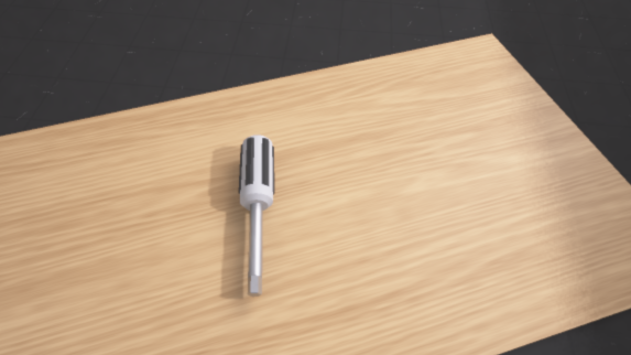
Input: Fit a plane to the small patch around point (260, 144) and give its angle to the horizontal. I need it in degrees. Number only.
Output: 8
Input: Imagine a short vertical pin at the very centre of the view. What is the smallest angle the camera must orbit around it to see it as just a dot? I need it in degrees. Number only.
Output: 34
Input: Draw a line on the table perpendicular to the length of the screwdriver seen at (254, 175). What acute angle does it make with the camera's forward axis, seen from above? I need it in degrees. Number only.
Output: 86
